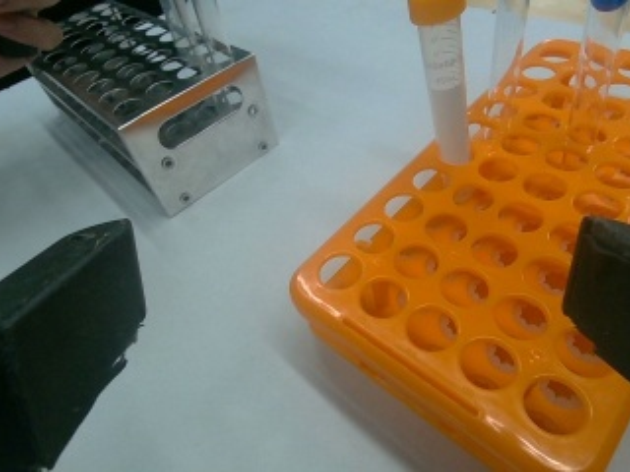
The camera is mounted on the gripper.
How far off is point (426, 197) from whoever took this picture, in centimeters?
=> Somewhere near 20 cm.
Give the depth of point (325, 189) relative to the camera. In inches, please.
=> Around 11 in.
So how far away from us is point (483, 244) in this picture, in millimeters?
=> That's 178 mm.
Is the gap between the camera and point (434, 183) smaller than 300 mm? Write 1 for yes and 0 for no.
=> 1
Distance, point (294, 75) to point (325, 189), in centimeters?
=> My estimate is 17 cm.
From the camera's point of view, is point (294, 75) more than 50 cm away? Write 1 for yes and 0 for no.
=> 0
